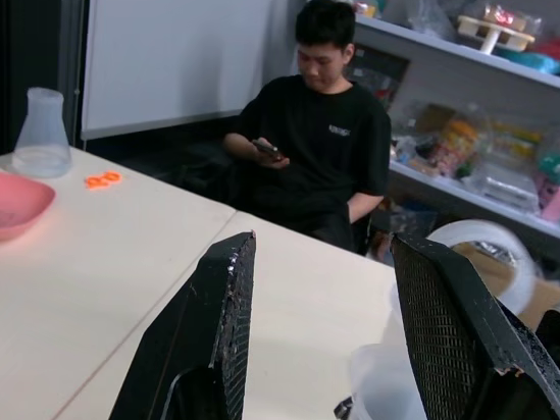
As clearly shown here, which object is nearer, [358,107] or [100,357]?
[100,357]

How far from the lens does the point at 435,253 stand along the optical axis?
8.3cm

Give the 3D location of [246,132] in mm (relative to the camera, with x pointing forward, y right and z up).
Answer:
(1310, -109, 251)

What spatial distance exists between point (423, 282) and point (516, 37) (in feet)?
5.393

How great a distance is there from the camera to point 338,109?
1.203 meters

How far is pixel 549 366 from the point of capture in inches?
2.47

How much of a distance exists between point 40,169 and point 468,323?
72.1 centimetres

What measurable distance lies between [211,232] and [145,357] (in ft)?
1.992

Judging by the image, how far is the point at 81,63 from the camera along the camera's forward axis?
3.156 feet

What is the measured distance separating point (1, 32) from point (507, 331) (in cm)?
120.7

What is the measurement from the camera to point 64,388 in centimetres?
35.7

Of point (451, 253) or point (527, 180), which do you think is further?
point (527, 180)

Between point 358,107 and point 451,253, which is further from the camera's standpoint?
point 358,107

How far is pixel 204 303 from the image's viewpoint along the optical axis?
70 mm

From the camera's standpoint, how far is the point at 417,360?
0.278 ft

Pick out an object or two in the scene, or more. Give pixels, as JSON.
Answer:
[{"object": "person", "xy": [322, 142]}]

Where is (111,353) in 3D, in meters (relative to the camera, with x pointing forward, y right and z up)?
(0.403, -0.169, -0.144)

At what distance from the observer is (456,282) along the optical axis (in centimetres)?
7.2
